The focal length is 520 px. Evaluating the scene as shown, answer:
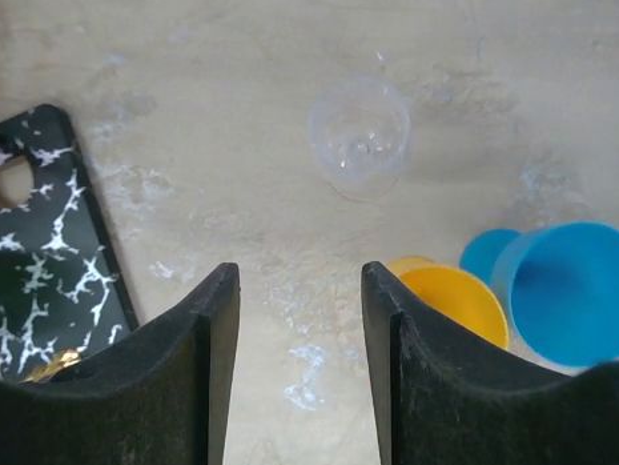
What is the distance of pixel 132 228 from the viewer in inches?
19.70

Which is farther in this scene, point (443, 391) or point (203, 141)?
point (203, 141)

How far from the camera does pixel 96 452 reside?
0.176 feet

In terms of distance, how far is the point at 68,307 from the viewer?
0.486 metres

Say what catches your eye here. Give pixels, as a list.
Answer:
- yellow glass [454, 301]
- clear glass [361, 136]
- blue glass [574, 288]

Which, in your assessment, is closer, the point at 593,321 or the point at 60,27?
the point at 593,321

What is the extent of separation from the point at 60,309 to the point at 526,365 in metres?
0.491

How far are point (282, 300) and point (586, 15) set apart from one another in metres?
0.374

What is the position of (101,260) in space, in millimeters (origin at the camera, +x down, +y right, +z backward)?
(26, -193, -483)

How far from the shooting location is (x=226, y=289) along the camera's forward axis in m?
0.120

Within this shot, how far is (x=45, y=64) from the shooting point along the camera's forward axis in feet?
1.676

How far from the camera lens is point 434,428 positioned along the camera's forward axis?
65 mm

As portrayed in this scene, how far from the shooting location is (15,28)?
514 millimetres

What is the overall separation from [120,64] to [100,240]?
0.567 ft

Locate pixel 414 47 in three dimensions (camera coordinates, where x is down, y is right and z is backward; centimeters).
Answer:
(-17.0, 9.6, -47.3)

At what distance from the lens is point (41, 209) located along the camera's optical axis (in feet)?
1.607

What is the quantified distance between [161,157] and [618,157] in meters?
0.415
